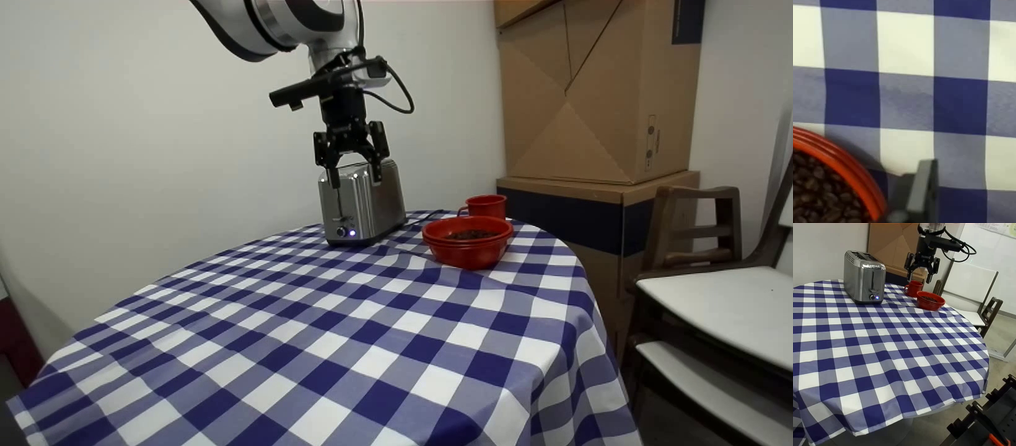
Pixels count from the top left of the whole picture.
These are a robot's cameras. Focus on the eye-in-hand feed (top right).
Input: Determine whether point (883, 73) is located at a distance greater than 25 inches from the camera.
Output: Nope.
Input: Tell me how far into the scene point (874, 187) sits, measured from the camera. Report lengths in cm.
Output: 31.0 centimetres.
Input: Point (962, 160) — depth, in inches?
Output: 13.1 inches.
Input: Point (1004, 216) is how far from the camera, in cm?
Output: 33.9 centimetres.
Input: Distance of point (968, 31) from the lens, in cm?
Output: 30.9 centimetres.
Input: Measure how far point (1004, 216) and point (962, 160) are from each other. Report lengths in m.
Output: 0.059 metres.
